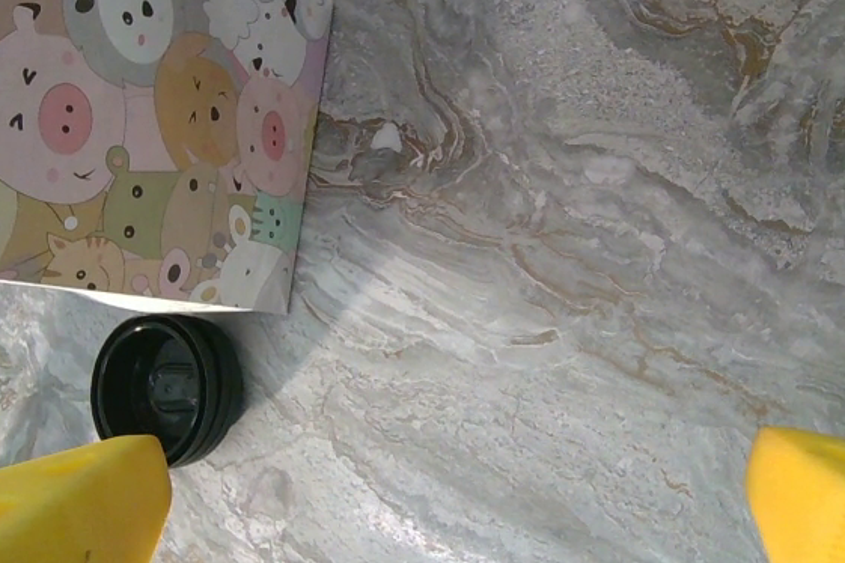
In image coordinates, must the loose black lid move up or down to reach the bag @ (134, 88)?
Up
right or left: the bag @ (134, 88) position relative to gripper in the photo?
Left
To close up the space between the gripper and the loose black lid, which way should the gripper move sideways?
Left
Does a 40 cm forward stroke of the gripper carry the fingertips past the loose black lid? (yes/no)
Yes
